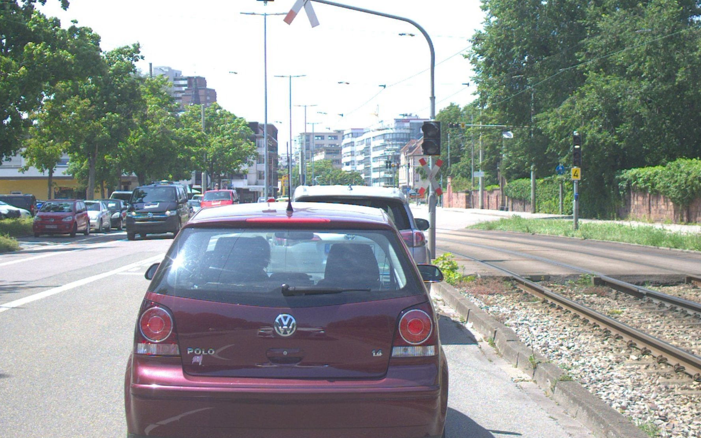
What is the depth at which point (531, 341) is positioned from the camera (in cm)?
1392

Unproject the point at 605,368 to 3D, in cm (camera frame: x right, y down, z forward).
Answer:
(230, 133, 1215)

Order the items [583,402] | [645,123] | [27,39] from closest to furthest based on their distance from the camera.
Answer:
[583,402] → [27,39] → [645,123]

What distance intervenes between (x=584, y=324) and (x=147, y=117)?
6440cm

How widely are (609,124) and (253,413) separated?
2453 inches

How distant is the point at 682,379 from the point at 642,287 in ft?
30.1

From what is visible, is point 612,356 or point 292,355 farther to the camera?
point 612,356

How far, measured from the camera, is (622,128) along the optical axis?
235 feet

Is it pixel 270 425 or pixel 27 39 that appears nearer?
pixel 270 425

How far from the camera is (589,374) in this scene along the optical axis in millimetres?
11626

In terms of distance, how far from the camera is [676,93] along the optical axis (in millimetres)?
66627

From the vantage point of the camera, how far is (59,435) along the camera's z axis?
27.7ft

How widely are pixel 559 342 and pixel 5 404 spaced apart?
6380 mm

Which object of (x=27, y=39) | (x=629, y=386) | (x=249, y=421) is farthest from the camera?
(x=27, y=39)

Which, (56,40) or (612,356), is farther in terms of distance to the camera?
(56,40)

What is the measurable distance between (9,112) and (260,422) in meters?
45.1

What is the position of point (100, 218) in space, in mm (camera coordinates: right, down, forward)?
(-10118, -37, 54538)

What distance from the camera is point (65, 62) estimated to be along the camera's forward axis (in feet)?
159

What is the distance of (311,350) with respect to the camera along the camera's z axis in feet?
20.5

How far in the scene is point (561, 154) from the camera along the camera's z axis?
78918 millimetres

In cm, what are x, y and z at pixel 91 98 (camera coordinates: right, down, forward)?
(-1192, -551, 6183)

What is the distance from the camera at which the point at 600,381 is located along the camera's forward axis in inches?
436

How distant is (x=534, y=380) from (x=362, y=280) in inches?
203
